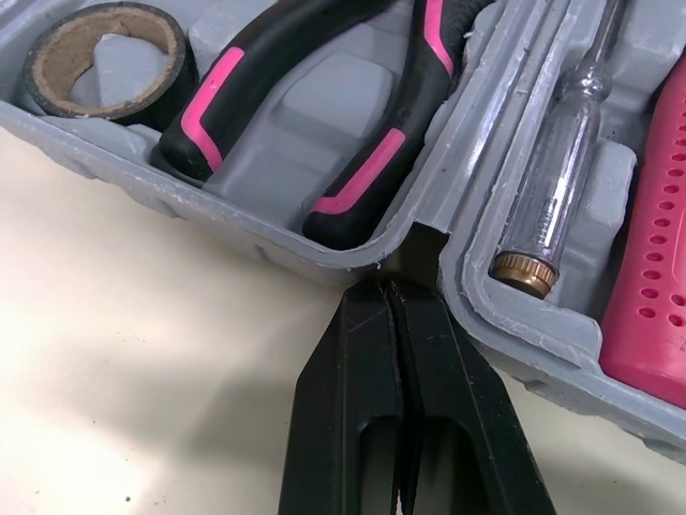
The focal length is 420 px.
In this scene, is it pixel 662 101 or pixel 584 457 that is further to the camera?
pixel 662 101

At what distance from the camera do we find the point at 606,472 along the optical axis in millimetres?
84

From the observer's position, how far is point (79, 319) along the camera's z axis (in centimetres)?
9.8

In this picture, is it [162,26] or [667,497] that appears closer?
[667,497]

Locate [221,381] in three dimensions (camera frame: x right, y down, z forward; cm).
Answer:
(-2.7, 2.8, 9.2)

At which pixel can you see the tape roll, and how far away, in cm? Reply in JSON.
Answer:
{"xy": [102, 55], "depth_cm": 11.2}

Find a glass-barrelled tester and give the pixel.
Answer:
(563,172)

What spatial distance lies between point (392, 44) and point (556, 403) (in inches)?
3.83

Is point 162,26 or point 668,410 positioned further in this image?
point 162,26

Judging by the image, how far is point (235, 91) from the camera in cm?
10.1

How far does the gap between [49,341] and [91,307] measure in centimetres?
1.1

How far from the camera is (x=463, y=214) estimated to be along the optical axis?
86 mm

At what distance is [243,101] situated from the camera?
0.10m

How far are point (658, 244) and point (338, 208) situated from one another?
0.221ft

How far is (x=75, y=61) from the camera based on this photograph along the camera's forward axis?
0.11 metres

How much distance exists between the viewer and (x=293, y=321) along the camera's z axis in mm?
96

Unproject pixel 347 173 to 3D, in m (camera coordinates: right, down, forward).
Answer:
(0.001, -0.018, 0.092)

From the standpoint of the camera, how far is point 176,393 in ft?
0.30

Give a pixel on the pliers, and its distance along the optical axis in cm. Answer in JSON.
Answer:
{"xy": [401, 116], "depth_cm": 9.8}

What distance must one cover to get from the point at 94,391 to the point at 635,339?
0.363 ft
